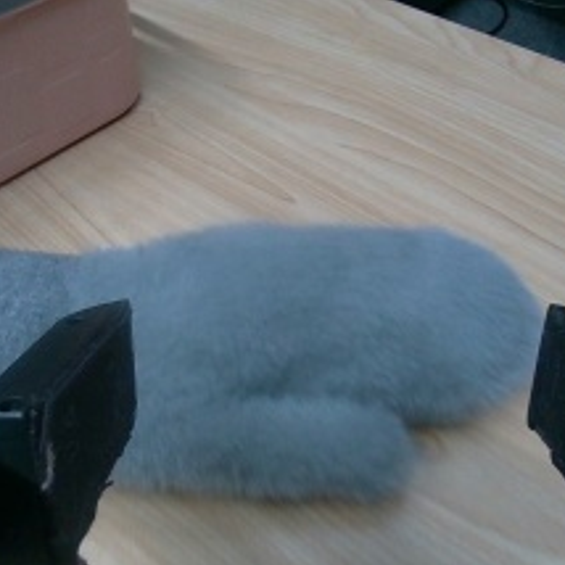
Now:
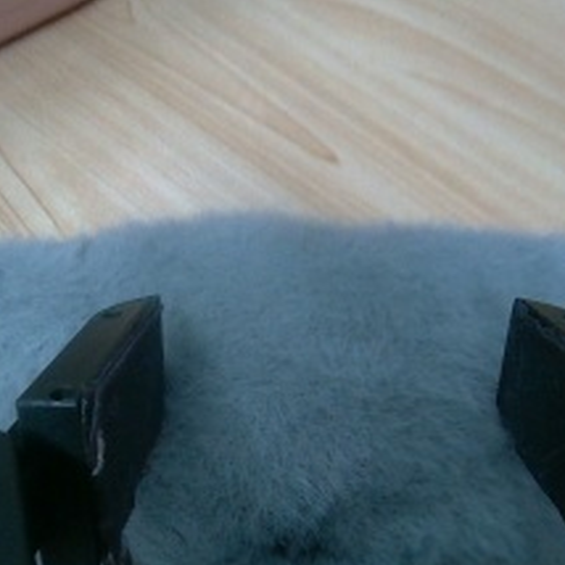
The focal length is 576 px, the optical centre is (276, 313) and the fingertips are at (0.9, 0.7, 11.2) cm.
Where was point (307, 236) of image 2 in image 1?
[275, 241]
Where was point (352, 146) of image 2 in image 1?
[303, 192]
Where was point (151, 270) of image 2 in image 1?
[183, 256]
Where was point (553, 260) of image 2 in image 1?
[418, 241]
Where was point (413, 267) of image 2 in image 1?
[339, 254]
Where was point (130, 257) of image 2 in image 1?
[170, 250]
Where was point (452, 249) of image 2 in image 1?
[357, 240]
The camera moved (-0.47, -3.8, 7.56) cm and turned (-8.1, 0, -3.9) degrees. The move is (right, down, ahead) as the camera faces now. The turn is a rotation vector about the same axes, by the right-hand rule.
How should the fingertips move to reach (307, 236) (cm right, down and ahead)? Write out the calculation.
Same point in image 1: (275, 241)
Lens distortion: small
Corrected for the turn = (275, 241) rotated by (8.1, 0, 3.9) degrees = (283, 156)
Shift in y = 156 - 236 = -80 px
Pixels from centre = 156 - 313 = -157 px
Depth = (focal length * move down - pixels from centre * move ahead) / shift = (576 * (-3.8) - (-157) * 7.56) / (-80) = (-2188.8 - (-1186.92)) / (-80) = -1001.88 / (-80) = 12.5 cm
Right of the camera = (x - centre x) * depth / focal length = (307 - 276) * 12.5 / 576 = 0.7 cm
Down from the camera = (y - centre y) * depth / focal length = (236 - 313) * 12.5 / 576 = -1.7 cm
Offset = (right, down, depth) - fingertips = (0.7, -1.7, 12.5) - (0.9, 0.7, 11.2) = (-0.2, -2.4, 1.3) cm
Between the fingers? no
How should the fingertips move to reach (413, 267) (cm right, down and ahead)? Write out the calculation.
Same point in image 1: (339, 254)
Lens distortion: small
Corrected for the turn = (339, 254) rotated by (8.1, 0, 3.9) degrees = (347, 175)
Shift in y = 175 - 267 = -92 px
Pixels from centre = 175 - 313 = -138 px
Depth = (focal length * move down - pixels from centre * move ahead) / shift = (576 * (-3.8) - (-138) * 7.56) / (-92) = (-2188.8 - (-1043.28)) / (-92) = -1145.52 / (-92) = 12.5 cm
Right of the camera = (x - centre x) * depth / focal length = (413 - 276) * 12.5 / 576 = 3.0 cm
Down from the camera = (y - centre y) * depth / focal length = (267 - 313) * 12.5 / 576 = -1.0 cm
Offset = (right, down, depth) - fingertips = (3.0, -1.0, 12.5) - (0.9, 0.7, 11.2) = (2.1, -1.7, 1.3) cm
Between the fingers? no
